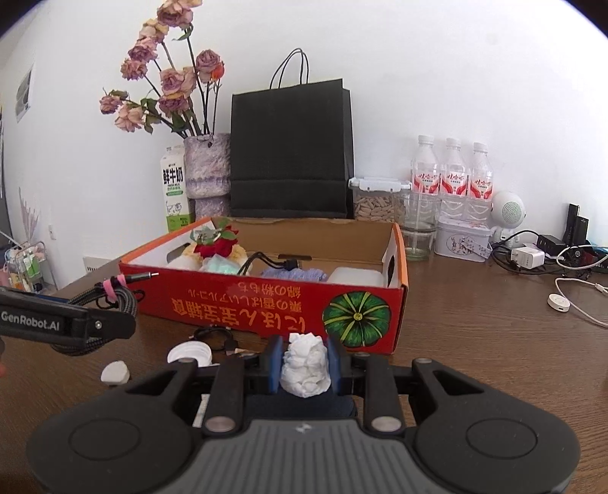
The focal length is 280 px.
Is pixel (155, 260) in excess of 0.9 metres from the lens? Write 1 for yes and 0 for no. 0
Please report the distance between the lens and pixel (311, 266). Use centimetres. 44.7 centimetres
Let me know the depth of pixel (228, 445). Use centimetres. 4.7 centimetres
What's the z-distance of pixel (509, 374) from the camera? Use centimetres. 20.2 centimetres
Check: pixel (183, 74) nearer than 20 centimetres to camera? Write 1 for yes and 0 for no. 0
